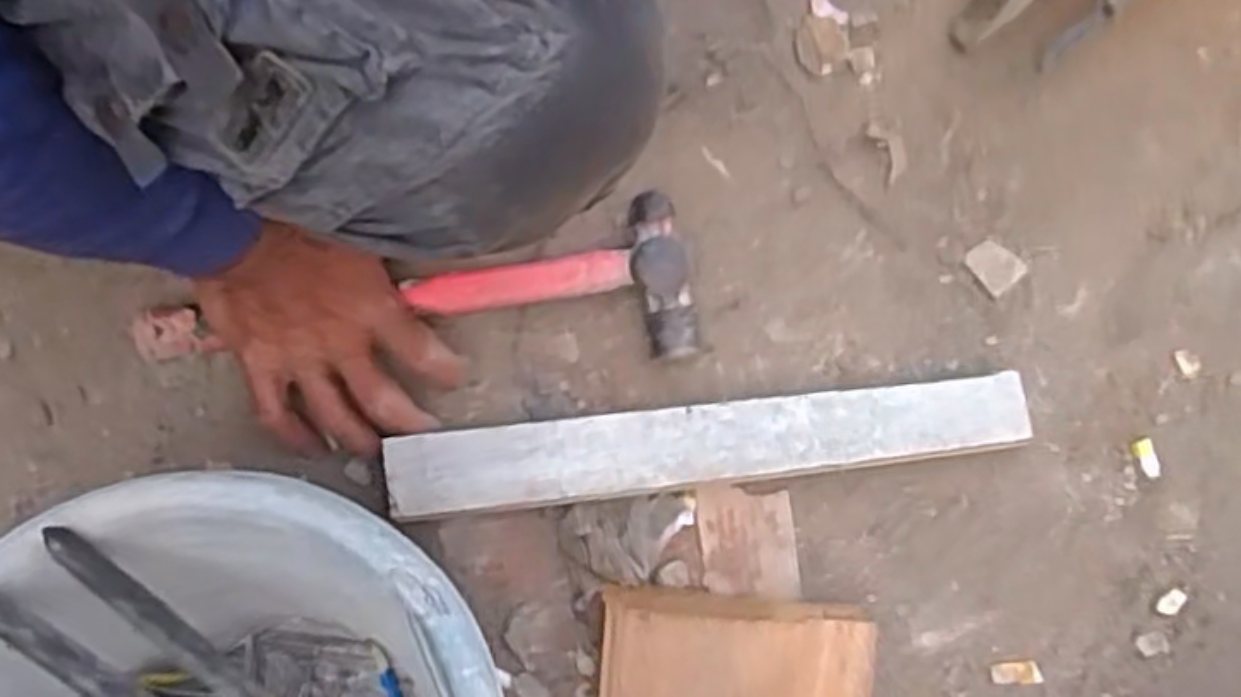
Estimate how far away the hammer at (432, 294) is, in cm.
60.2
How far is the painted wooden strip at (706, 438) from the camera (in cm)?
59.1
